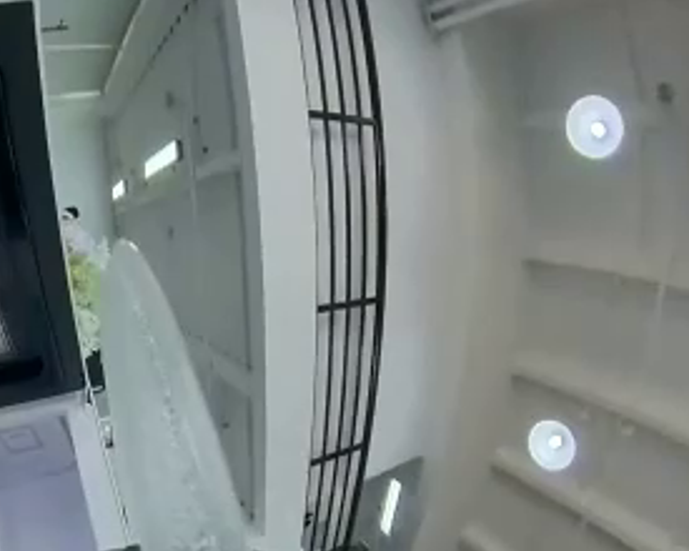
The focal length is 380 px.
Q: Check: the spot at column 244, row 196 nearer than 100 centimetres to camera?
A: no
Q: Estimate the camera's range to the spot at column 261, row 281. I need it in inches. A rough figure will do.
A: 110 inches
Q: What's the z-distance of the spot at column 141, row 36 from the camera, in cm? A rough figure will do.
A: 389 centimetres
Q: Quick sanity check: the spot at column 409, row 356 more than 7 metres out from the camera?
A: no
